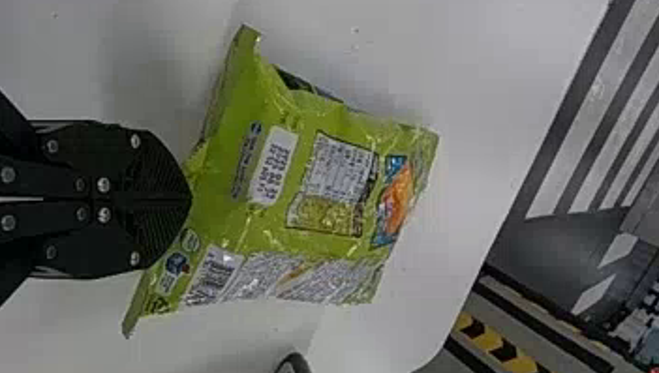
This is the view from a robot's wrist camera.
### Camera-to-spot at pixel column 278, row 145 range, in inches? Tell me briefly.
9 inches, roughly.

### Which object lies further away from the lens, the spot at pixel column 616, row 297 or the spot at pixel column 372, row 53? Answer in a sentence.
The spot at pixel column 616, row 297 is farther.

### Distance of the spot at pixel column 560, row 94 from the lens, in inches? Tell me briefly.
About 21 inches.

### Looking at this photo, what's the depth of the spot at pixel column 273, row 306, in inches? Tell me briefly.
Somewhere near 13 inches.

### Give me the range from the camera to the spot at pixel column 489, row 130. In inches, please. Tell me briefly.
18 inches.

